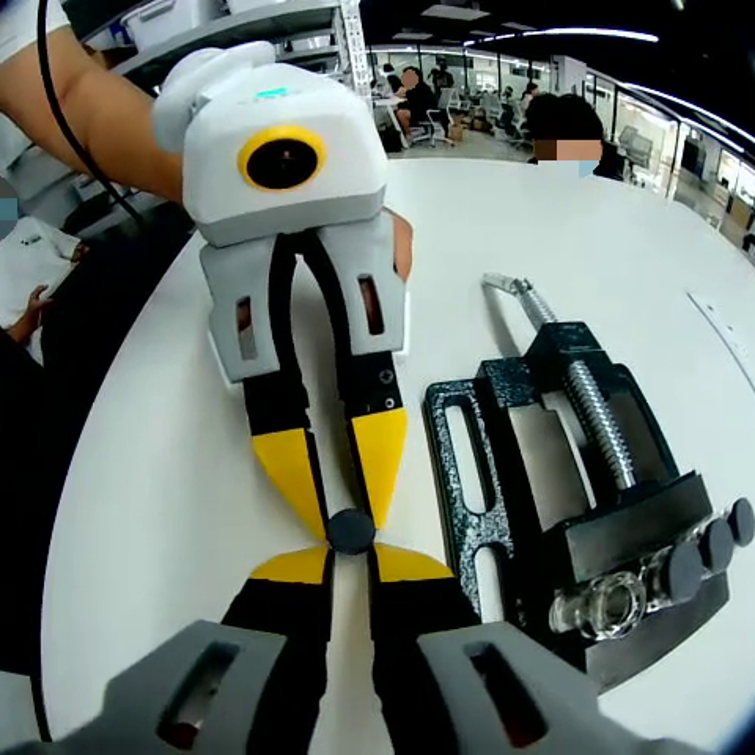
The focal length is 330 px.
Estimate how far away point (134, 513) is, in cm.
14.5
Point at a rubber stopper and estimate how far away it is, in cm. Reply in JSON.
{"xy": [349, 527], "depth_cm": 11.8}
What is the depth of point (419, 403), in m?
0.168
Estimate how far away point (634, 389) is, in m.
0.144
